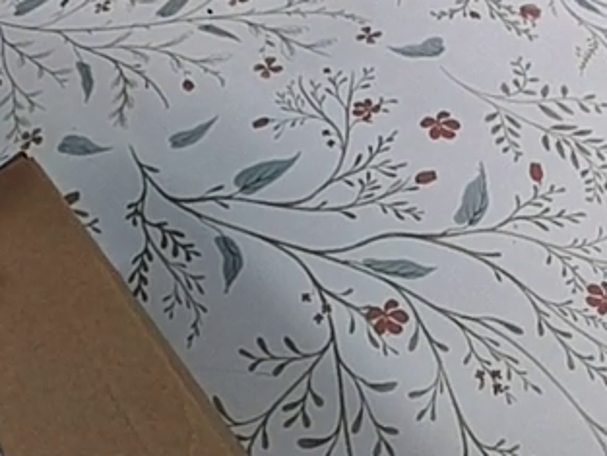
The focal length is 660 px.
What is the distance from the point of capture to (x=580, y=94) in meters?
0.297

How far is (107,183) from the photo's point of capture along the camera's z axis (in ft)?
1.022

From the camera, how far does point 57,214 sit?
190 mm

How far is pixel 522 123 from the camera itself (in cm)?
29.3

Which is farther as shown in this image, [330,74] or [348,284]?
[330,74]

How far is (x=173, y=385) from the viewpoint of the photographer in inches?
6.24

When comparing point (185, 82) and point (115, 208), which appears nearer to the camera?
point (115, 208)

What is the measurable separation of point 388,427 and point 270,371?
0.051 meters

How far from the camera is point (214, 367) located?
0.257 meters

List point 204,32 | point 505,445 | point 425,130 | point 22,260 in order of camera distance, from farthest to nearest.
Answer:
1. point 204,32
2. point 425,130
3. point 505,445
4. point 22,260

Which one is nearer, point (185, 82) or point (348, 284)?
point (348, 284)

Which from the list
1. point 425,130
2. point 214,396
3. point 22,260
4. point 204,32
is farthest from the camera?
point 204,32

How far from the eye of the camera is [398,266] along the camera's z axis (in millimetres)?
267

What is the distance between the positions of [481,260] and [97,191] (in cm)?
18.0

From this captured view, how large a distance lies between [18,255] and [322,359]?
0.123 meters

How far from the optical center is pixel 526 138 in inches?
11.38

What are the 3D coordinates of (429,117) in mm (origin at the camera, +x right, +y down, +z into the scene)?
(59, -51, 302)

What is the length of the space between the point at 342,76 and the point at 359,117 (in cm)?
2.8

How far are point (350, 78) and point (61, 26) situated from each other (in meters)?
0.189

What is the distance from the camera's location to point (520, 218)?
0.270m

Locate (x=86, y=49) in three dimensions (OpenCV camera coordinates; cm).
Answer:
(-12.4, -10.7, 36.5)

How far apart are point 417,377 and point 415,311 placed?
2.7 centimetres

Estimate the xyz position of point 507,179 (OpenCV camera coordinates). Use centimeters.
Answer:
(8.9, -2.2, 28.0)
